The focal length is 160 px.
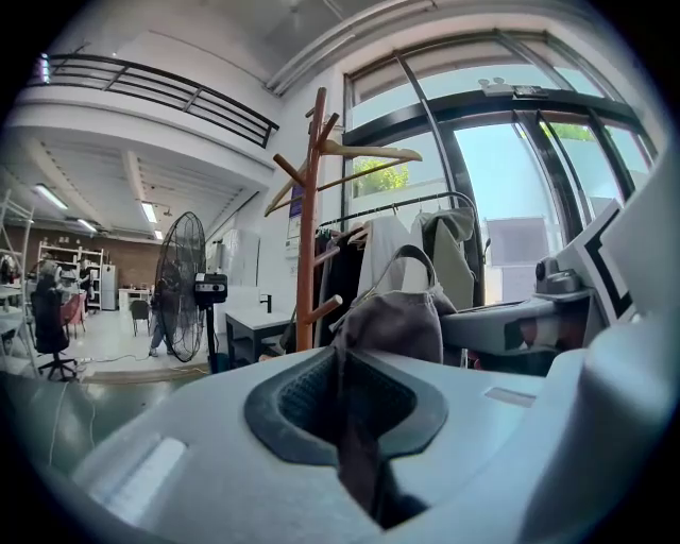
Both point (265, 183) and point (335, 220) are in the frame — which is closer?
point (335, 220)

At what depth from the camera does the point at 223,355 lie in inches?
52.59

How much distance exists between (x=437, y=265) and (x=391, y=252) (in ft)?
0.871

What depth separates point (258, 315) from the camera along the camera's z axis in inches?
52.63

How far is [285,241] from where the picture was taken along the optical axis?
148.9 centimetres

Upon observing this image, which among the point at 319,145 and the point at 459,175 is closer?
the point at 319,145

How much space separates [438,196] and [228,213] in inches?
139.38

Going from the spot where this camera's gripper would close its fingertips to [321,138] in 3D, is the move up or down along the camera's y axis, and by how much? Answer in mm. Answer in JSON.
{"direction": "up", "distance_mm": 361}

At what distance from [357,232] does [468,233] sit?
19.75 inches

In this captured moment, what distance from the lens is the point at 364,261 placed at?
664 millimetres

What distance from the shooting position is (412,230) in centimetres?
55.8

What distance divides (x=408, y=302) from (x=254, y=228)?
234.0 cm

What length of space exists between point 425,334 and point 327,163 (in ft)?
5.167

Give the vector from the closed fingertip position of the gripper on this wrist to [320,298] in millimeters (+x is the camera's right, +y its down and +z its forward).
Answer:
(-104, 79, 671)

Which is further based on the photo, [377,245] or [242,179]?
[242,179]

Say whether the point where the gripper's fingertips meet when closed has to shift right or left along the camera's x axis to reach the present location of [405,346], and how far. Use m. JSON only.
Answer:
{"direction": "right", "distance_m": 0.036}

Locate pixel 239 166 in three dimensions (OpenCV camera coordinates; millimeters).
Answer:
(-1205, -1269, 1543)

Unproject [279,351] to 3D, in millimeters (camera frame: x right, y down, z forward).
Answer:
(-553, 741, 1345)

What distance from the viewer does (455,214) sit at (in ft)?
1.651

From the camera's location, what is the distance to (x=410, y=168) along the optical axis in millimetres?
1161

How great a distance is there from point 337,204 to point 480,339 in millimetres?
1438

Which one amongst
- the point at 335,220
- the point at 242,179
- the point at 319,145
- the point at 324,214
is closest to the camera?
the point at 319,145

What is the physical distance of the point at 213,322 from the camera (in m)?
0.735

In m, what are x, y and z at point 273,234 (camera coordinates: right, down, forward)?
(-0.720, -0.404, 1.650)

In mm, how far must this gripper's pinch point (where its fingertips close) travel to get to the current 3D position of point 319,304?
688

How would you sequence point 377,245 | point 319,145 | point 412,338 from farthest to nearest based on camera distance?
point 377,245
point 319,145
point 412,338

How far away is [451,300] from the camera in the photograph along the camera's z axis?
0.419 meters
